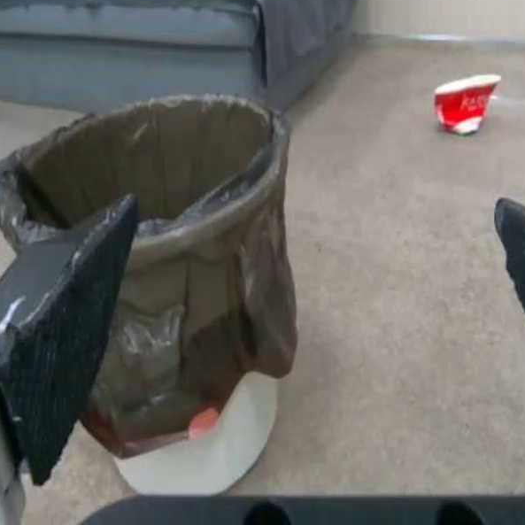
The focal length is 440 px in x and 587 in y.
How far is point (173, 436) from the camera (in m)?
0.343
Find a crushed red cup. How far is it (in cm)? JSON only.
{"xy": [460, 98], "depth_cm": 93.1}
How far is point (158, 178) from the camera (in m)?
0.505
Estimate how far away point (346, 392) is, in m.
0.500
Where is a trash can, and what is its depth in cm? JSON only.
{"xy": [206, 309], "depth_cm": 32.9}
